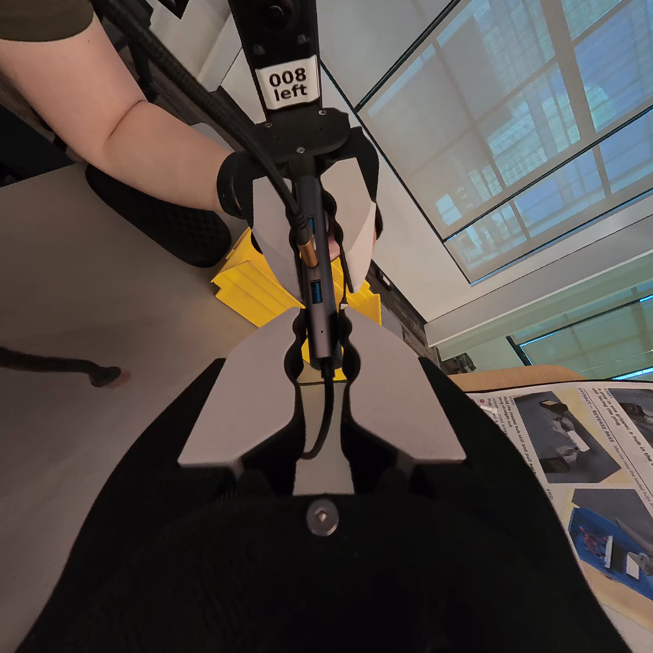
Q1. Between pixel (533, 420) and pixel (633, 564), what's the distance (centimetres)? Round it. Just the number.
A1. 16

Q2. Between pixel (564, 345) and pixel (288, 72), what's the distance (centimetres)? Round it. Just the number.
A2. 506

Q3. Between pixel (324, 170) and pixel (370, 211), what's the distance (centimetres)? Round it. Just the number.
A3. 5

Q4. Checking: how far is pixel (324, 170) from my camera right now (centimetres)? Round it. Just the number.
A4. 18

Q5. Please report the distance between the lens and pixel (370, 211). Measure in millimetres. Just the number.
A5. 157

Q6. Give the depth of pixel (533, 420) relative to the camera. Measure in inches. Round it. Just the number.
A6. 16

